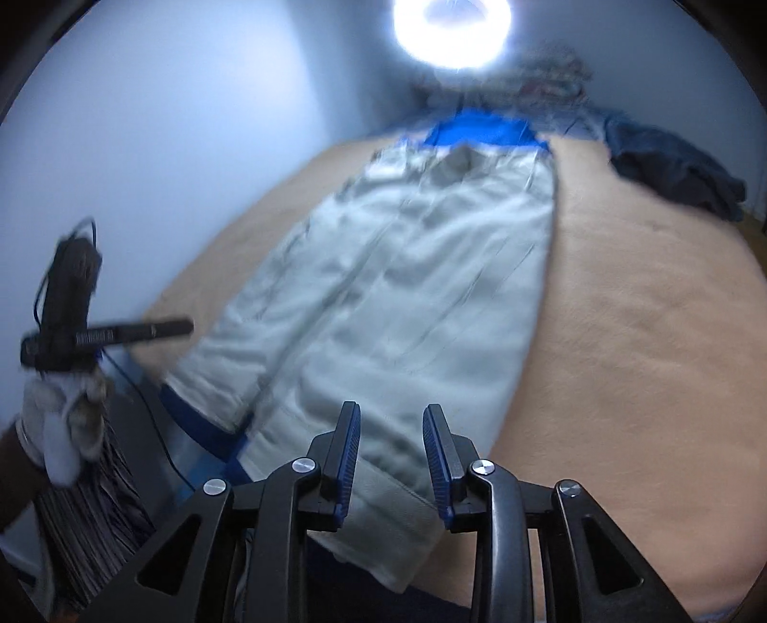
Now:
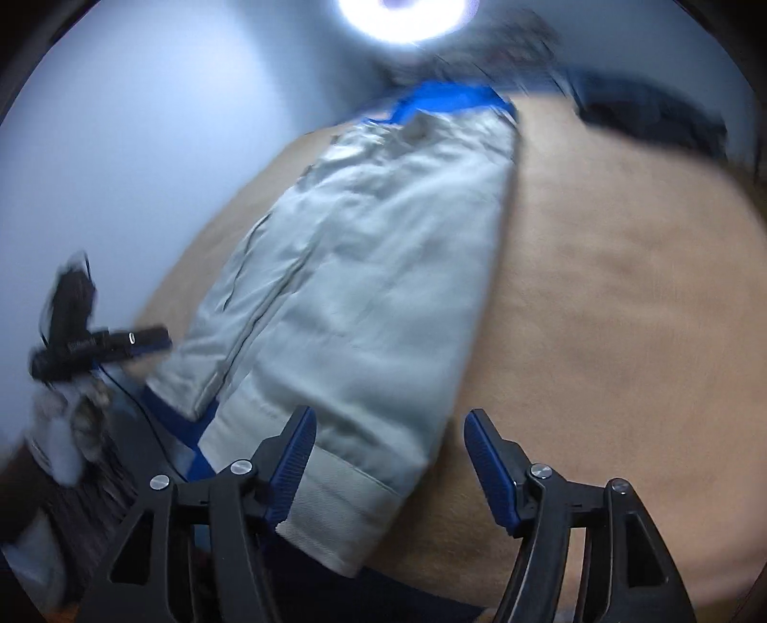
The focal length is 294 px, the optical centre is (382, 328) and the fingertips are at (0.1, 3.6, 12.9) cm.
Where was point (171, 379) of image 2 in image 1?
[201, 385]
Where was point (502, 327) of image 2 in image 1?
[541, 370]
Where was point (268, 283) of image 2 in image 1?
[311, 296]
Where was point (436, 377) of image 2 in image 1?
[489, 407]
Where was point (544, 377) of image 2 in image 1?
[575, 418]
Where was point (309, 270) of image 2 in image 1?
[357, 290]
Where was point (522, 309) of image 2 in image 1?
[559, 354]
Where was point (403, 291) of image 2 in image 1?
[456, 324]
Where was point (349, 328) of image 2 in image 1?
[403, 354]
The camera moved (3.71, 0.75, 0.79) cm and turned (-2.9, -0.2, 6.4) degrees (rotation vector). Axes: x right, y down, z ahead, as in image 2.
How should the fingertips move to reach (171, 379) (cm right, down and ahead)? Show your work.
In image 1: (201, 385)
Lens distortion: too large to triangulate
Depth ≈ 22.7 cm
Right of the camera ≈ -20.4 cm
Down from the camera ≈ 4.9 cm
Offset = (right, down, depth) − fingertips = (-20.4, 4.9, 22.7) − (0.1, 3.6, 12.9) = (-20.5, 1.3, 9.8) cm
Between the fingers? no
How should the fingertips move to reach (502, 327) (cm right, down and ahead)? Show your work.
In image 1: (541, 370)
Lens distortion: too large to triangulate
Depth ≈ 16.5 cm
Right of the camera ≈ 7.1 cm
Down from the camera ≈ 0.0 cm
Offset = (right, down, depth) − fingertips = (7.1, 0.0, 16.5) − (0.1, 3.6, 12.9) = (7.0, -3.6, 3.6) cm
Between the fingers? no
